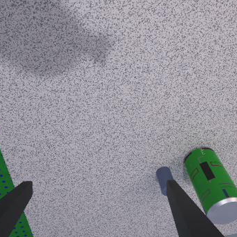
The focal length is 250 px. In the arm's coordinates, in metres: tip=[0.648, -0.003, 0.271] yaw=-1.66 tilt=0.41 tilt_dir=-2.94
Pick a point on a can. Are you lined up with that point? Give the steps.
Can: at (213, 187)
Spot straight below the gripper: (91, 32)
Error right in the image ≈ 0.182 m
Error up in the image ≈ -0.228 m
Image right, in the arm's axes = (cos(yaw), sin(yaw)) = (cos(-1.66), sin(-1.66)) = (-0.089, -0.996)
Image up, in the arm's axes = (-sin(yaw), cos(yaw)) = (0.996, -0.089)
Move = error right × image right + error up × image up = 0.182 × (-0.089, -0.996) + (-0.228) × (0.996, -0.089) = (-0.243, -0.161) m
Goal = tip + move = (0.648, -0.003) + (-0.243, -0.161) = (0.405, -0.164) m
Distance to move = √((-0.243)² + (-0.161)²) = 0.291 m
Lined up (within 0.02 m)? 0.291 ≥ 0.02, so no
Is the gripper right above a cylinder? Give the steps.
Cylinder: at (162, 178)
Spot straight below the gripper: (91, 32)
Error right in the image ≈ 0.118 m
Error up in the image ≈ -0.273 m
Image right, in the arm's axes = (cos(yaw), sin(yaw)) = (cos(-1.66), sin(-1.66)) = (-0.089, -0.996)
Image up, in the arm's axes = (-sin(yaw), cos(yaw)) = (0.996, -0.089)
Move = error right × image right + error up × image up = 0.118 × (-0.089, -0.996) + (-0.273) × (0.996, -0.089) = (-0.282, -0.093) m
Goal = tip + move = (0.648, -0.003) + (-0.282, -0.093) = (0.366, -0.096) m
Distance to move = √((-0.282)² + (-0.093)²) = 0.297 m
Lined up (within 0.02 m)? 0.297 ≥ 0.02, so no
